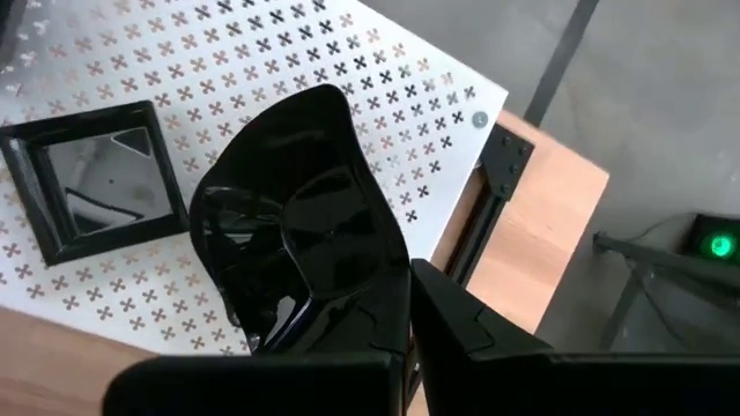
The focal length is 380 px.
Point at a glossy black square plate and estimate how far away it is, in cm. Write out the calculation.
Pixel: (86, 157)
Edge pixels: (76, 114), (110, 249)
Apparent size = √((110 − 76)² + (249 − 114)²) = 139 px
Physical size ≈ 6.2 cm
Distance from the camera = focal length × physical size / apparent size = 380 × 6.2 / 139 = 16.9 cm
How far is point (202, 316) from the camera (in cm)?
20.2
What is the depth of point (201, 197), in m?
0.14
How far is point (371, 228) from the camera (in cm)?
12.6
